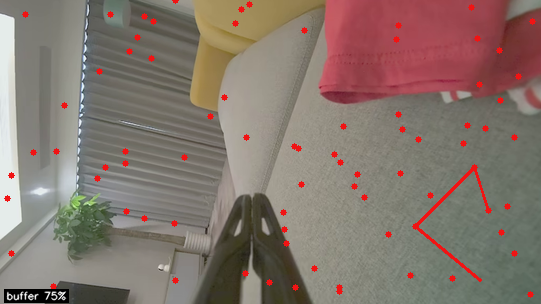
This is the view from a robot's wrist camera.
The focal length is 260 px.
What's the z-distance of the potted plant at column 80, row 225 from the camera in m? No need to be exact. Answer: Approx. 2.8 m.
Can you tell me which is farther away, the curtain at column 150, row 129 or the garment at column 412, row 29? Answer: The curtain.
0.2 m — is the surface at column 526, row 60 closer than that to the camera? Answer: Yes.
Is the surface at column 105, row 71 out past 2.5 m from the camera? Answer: Yes.
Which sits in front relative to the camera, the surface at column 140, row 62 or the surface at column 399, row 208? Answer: The surface at column 399, row 208.
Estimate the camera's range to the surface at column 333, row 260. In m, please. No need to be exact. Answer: Approx. 0.2 m.
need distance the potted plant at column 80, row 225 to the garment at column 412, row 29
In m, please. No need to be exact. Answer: Approx. 3.6 m.
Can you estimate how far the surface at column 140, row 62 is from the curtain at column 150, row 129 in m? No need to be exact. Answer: Approx. 0.8 m.
